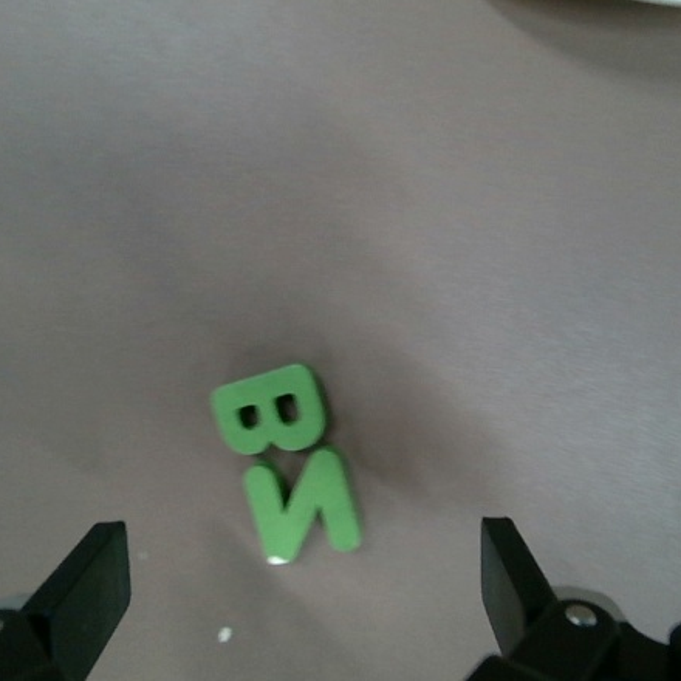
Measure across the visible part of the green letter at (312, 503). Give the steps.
Physical size ≈ 3.0 cm
Endpoints: (255, 518), (352, 494)
Size in the image = √((352 - 255)² + (518 - 494)²) = 100 px
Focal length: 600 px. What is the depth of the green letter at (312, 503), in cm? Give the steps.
Distance = focal length × physical size / size in the image = 600 × 3.0 / 100 = 18.0 cm
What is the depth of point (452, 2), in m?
0.175
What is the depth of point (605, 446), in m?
0.180
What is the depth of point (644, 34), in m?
0.173
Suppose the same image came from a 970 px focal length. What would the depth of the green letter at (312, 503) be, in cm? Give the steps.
Distance = focal length × physical size / size in the image = 970 × 3.0 / 100 = 29.1 cm
